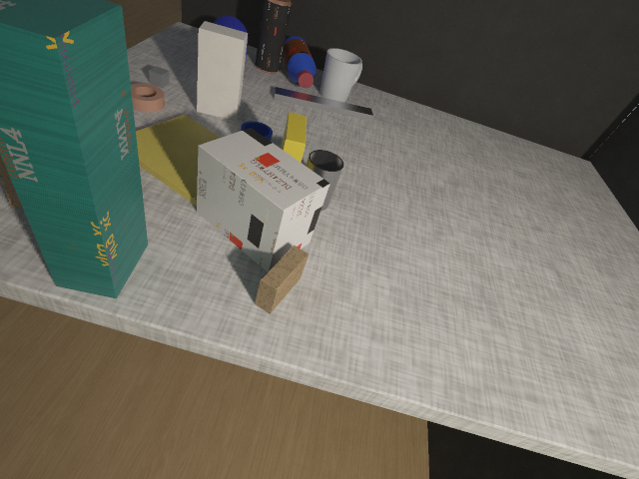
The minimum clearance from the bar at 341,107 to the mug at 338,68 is 1.3 centimetres.
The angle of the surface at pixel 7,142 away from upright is 0°.
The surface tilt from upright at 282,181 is 90°.
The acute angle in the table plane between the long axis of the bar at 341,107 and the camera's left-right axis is 3°.
